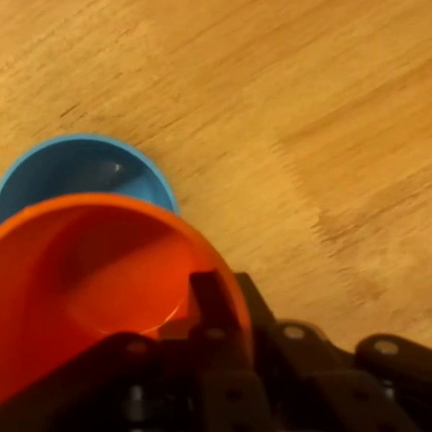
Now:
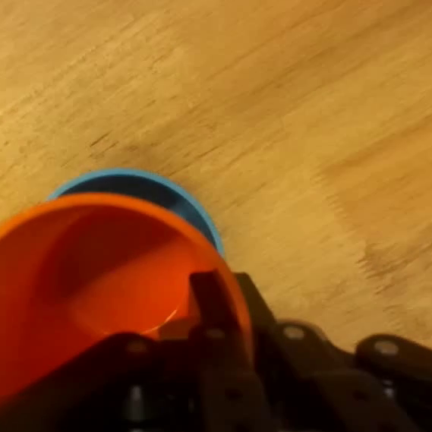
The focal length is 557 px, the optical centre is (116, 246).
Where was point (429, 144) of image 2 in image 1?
[378, 115]
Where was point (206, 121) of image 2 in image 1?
[170, 93]
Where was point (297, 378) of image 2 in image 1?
on the gripper
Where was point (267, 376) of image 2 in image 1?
on the gripper
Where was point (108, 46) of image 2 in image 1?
[76, 20]
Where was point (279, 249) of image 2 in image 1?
[240, 215]
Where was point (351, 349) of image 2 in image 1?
on the gripper
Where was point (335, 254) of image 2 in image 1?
[292, 220]
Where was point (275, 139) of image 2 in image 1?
[235, 110]
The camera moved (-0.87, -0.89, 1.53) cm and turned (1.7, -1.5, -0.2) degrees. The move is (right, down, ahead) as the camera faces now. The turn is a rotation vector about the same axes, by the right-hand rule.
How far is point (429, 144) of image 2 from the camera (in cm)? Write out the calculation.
In image 1: (378, 115)
Lens distortion: small
Corrected for the turn = (378, 115) rotated by (-1.7, 1.5, 0.2) degrees = (395, 132)
Parallax in x = 395 - 429 = -34 px
Pixels from centre = 395 - 116 = 279 px
Depth = (focal length * move right - pixels from centre * move ahead) / parallax = (557 * (-0.87) - 279 * 1.53) / (-34) = (-484.59 - 426.87) / (-34) = -911.46 / (-34) = 26.8 cm
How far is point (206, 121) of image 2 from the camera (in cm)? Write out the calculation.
In image 1: (170, 93)
Lens distortion: small
Corrected for the turn = (170, 93) rotated by (-1.7, 1.5, 0.2) degrees = (185, 110)
Parallax in x = 185 - 206 = -21 px
Pixels from centre = 185 - 116 = 69 px
Depth = (focal length * move right - pixels from centre * move ahead) / parallax = (557 * (-0.87) - 69 * 1.53) / (-21) = (-484.59 - 105.57) / (-21) = -590.16 / (-21) = 28.1 cm
